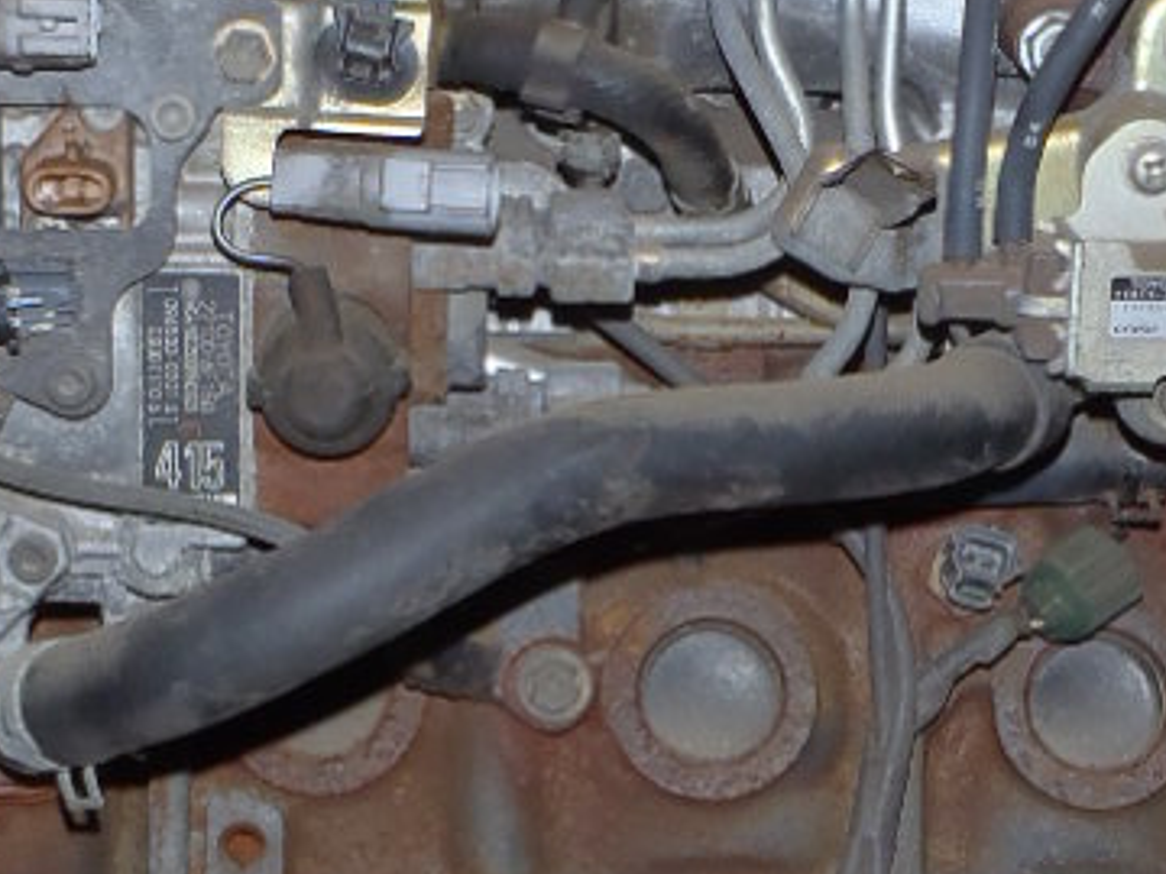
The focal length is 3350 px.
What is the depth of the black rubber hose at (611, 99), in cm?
82.0
